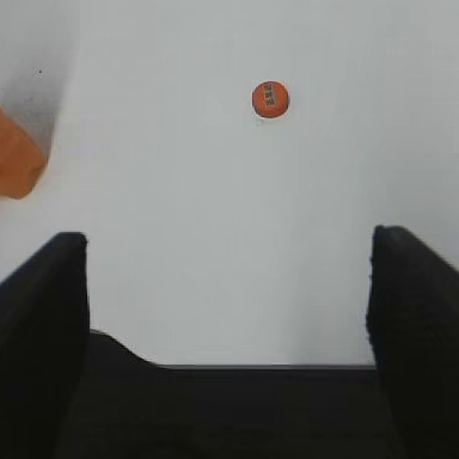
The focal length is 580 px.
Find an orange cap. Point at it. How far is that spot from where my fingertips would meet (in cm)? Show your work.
Where the fingertips would meet: at (230, 273), depth ≈ 12.1 cm
Orange cap: at (271, 95), depth ≈ 45.8 cm
Ahead = object depth - fingertip depth = 45.8 - 12.1 = 33.7 cm
Right of the fingertips ≈ 2.9 cm
Down from the fingertips ≈ -6.9 cm
Straight-line distance = sqrt(ahead^2 + right^2 + down^2) = sqrt(33.7^2 + 2.9^2 + (-6.9)^2) = 34.5 cm
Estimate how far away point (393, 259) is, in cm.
10.2
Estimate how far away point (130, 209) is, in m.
0.44
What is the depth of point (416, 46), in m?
0.47
